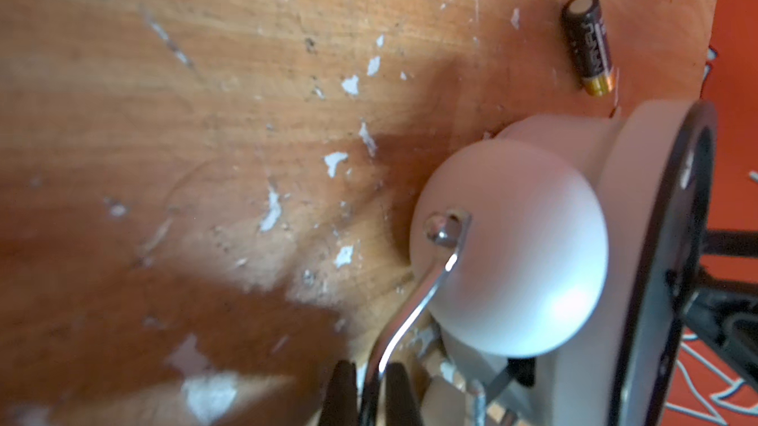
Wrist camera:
- i need the depth for the battery
(in inches) Answer in JSON.
- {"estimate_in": 6.1}
- Is the battery rightward of where the gripper currently is? Answer in JSON.
- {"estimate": true}
- Hand frame: the battery's up/down offset from the tool axis? (in inches) Answer in JSON. Count down as positive.
- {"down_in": -2.7}
